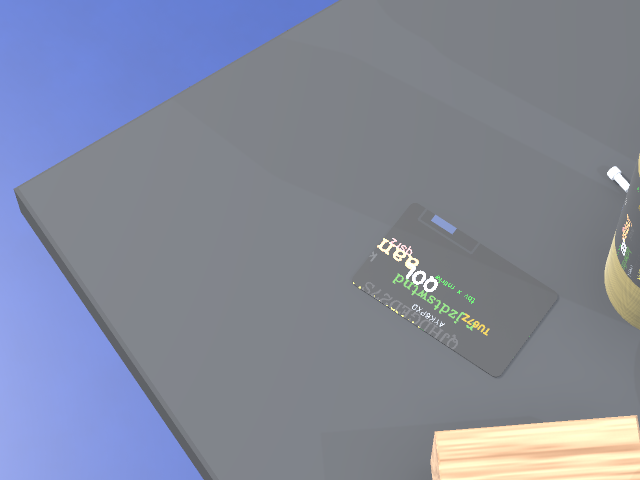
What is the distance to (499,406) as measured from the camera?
0.920 metres

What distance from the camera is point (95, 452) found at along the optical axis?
1.641 m

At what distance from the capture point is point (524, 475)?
860mm

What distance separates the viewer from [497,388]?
0.924m

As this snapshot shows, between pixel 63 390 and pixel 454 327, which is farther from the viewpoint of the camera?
pixel 63 390

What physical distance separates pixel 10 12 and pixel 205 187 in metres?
0.907

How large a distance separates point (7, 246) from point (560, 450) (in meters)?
0.943

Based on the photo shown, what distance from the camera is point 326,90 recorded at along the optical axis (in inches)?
39.11

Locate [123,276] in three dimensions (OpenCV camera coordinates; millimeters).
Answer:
(-95, 18, 949)

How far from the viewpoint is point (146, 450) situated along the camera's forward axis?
164.1 centimetres

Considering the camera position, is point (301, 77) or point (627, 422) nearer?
point (627, 422)

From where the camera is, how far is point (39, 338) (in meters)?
1.685

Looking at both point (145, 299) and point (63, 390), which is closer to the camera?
point (145, 299)

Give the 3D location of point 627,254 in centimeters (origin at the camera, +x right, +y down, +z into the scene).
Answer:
(14.0, 0.7, 89.2)

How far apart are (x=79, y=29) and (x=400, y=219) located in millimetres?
916

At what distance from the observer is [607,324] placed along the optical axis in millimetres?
938

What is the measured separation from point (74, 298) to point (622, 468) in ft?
2.984
